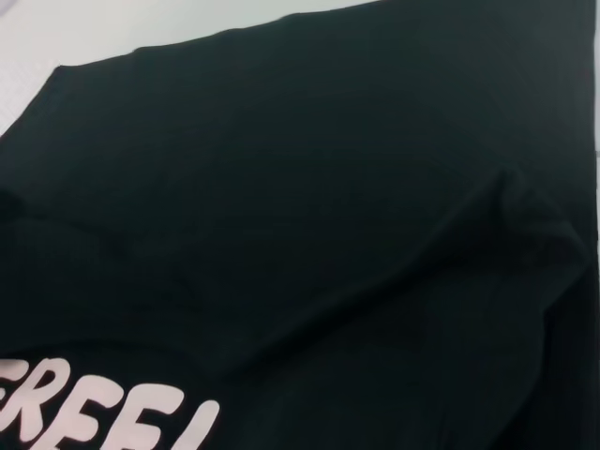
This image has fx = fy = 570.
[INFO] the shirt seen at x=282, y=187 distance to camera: 37.3 cm.
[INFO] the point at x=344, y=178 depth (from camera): 35.7 cm.
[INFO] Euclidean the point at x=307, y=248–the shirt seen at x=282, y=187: 6.2 cm.
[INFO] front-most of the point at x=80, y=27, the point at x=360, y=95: The point at x=360, y=95.
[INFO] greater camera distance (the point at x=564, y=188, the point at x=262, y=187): The point at x=262, y=187.
